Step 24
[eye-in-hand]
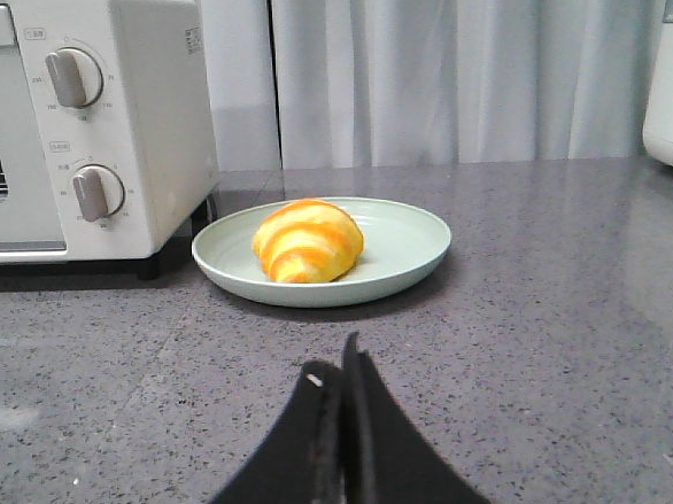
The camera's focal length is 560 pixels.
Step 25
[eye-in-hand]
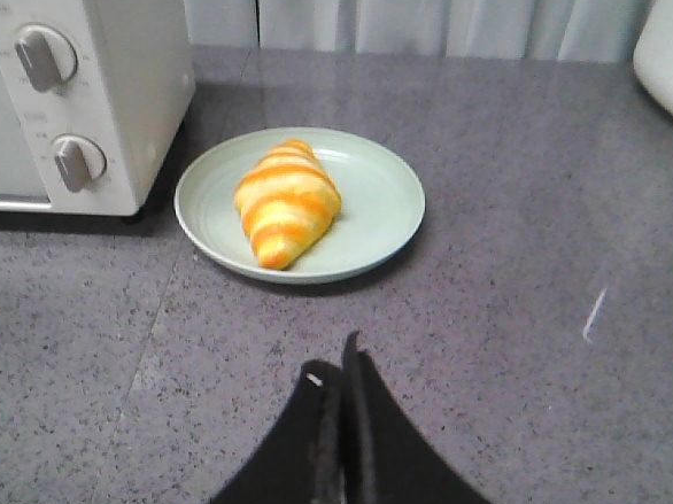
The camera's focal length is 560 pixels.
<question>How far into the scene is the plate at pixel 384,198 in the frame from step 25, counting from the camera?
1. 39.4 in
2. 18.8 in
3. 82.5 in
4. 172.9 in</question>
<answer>2.</answer>
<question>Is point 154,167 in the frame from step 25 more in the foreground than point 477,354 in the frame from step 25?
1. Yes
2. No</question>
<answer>2.</answer>
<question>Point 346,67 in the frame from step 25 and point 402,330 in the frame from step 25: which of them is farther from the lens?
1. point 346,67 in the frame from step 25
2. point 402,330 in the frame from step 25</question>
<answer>1.</answer>
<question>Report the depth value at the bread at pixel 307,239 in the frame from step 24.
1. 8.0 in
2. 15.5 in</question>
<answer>2.</answer>
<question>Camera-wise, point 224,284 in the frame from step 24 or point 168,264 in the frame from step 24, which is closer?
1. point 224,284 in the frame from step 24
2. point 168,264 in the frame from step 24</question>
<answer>1.</answer>
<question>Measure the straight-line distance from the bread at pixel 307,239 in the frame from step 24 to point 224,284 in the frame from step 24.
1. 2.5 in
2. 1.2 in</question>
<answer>1.</answer>
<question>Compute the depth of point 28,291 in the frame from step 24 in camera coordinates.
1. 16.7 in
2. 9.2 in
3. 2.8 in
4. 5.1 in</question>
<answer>1.</answer>
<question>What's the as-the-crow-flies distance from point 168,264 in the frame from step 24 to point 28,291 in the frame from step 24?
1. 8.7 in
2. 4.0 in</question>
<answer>2.</answer>
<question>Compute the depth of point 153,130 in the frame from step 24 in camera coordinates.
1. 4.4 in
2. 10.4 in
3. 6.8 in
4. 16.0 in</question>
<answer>4.</answer>
